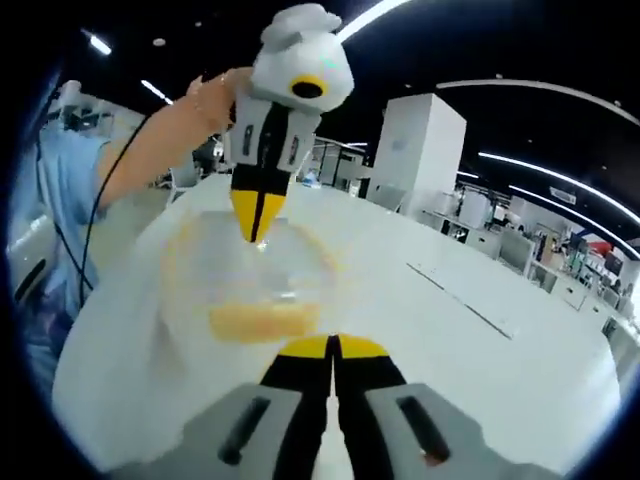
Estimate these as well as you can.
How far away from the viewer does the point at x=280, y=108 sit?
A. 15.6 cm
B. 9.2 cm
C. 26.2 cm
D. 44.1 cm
A. 15.6 cm
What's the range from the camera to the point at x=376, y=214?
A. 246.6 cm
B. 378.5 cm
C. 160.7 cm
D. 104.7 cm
D. 104.7 cm
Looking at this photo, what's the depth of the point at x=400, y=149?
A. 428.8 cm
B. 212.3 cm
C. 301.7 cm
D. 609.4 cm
C. 301.7 cm
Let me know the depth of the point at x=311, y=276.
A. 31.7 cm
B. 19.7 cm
A. 31.7 cm
